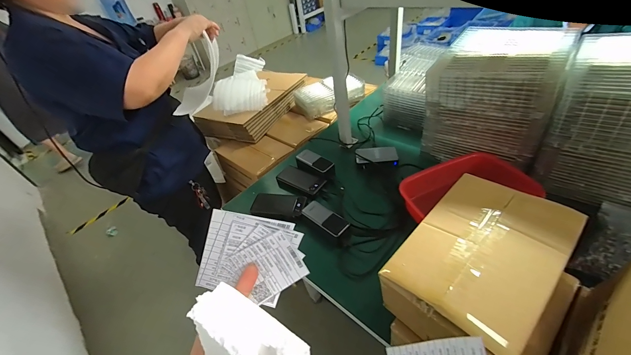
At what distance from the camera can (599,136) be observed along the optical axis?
57.3cm

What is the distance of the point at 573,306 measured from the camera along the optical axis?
1.386 ft

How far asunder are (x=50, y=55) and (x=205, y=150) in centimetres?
48.6

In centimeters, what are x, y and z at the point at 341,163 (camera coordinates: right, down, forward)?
(8.8, -4.7, 93.5)

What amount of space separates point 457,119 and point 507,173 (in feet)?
0.62

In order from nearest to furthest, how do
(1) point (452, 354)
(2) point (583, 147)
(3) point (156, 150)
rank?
(1) point (452, 354)
(2) point (583, 147)
(3) point (156, 150)

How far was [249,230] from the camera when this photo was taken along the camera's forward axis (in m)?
0.26

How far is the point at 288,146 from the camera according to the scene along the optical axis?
3.889 feet

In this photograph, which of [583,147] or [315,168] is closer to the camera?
[583,147]

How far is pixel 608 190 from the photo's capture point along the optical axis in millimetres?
630

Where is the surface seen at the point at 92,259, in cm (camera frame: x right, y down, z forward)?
(-157.2, 57.4, 193.2)

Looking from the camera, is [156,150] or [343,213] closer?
[343,213]

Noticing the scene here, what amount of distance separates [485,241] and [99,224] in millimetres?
2590

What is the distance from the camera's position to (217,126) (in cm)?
118.4

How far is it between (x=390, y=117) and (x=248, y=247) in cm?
94.7

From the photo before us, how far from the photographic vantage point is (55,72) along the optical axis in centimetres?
69.6

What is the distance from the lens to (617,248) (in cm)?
53.0

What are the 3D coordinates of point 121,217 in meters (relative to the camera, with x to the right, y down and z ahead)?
(-1.465, 0.305, 2.066)

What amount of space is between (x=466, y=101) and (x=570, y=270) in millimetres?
442

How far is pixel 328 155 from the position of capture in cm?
97.3

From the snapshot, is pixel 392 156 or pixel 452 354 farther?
pixel 392 156

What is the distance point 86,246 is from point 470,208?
2.48m

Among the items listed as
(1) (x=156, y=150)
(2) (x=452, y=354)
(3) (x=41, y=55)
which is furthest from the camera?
(1) (x=156, y=150)
